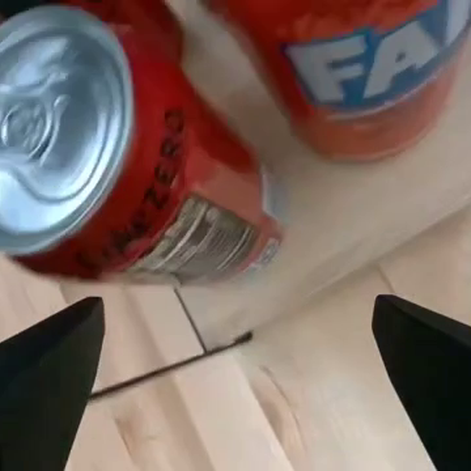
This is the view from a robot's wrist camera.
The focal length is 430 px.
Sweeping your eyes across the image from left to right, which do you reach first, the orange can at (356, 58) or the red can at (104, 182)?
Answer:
The red can.
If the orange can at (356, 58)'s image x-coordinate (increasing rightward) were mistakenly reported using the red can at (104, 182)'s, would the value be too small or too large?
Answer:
Too small.
